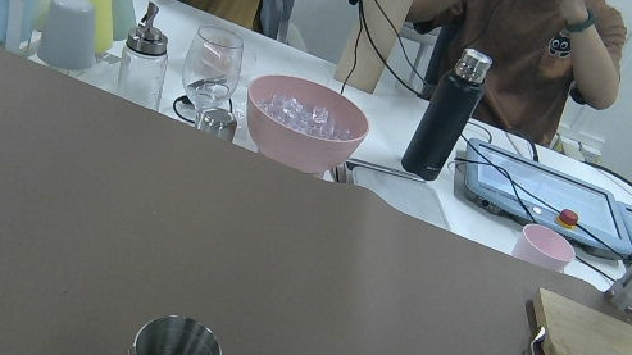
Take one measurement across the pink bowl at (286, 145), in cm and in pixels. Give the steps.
Physical span: about 17.1 cm
Edge pixels: (248, 102), (357, 147)
Span in the image = sqrt((357 - 248)^2 + (147 - 102)^2) = 118 px
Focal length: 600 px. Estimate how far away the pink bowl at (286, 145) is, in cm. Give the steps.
Distance from the camera = focal length * physical span / span in the image = 600 * 17.1 / 118 = 86.9 cm
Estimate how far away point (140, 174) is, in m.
0.63
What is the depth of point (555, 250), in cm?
84.3
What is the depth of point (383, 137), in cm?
113.9
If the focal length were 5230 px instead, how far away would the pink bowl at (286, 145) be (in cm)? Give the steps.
Distance from the camera = focal length * physical span / span in the image = 5230 * 17.1 / 118 = 757.9 cm
